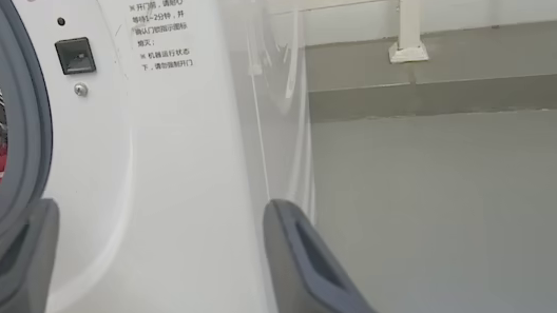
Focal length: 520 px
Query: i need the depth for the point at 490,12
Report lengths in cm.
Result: 114.3 centimetres
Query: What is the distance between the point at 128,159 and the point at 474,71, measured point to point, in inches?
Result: 34.1 inches
